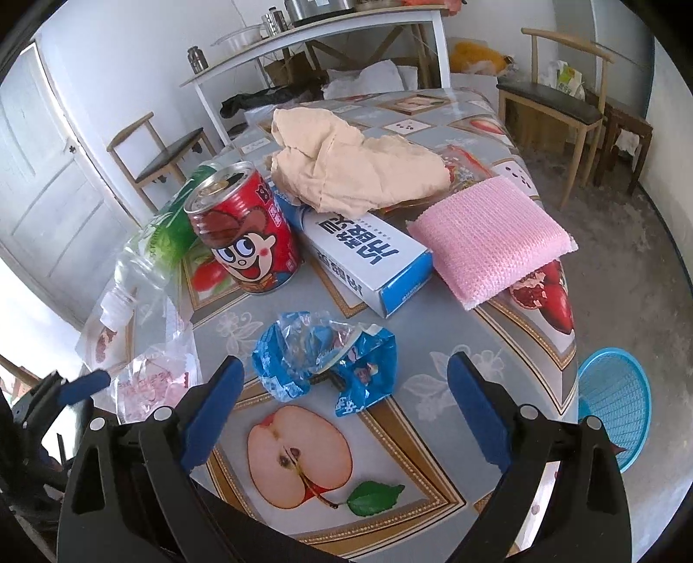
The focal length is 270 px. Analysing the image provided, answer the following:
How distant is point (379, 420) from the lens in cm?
13.7

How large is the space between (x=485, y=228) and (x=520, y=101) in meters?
0.98

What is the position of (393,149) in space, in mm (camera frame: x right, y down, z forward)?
(40, -110, 202)

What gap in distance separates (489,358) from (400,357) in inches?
2.20

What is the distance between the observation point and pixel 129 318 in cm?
24.0

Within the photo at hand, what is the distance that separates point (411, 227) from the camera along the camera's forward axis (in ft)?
0.65

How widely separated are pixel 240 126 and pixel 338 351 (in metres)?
2.09

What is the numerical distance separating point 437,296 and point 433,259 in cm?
2.5

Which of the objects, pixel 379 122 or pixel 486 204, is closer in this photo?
pixel 486 204

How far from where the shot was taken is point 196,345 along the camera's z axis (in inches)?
7.84

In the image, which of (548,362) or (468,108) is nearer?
(548,362)

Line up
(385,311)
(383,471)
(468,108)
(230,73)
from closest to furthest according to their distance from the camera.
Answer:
(383,471) < (385,311) < (468,108) < (230,73)

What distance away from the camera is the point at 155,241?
236 millimetres

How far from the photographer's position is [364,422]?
0.14m

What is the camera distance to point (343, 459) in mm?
127

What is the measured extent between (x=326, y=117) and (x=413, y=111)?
1.054ft

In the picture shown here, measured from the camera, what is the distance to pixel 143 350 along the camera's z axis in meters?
0.21

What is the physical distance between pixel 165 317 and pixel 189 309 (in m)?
0.04

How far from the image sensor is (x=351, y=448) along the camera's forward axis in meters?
0.13

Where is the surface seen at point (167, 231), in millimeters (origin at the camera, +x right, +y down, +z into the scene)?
(-197, -56, 244)

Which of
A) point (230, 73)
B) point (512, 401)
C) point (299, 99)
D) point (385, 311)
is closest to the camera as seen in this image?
point (512, 401)

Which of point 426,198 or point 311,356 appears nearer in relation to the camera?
point 311,356

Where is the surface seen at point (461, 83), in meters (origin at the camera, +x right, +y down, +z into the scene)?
(0.711, -1.219, 1.194)
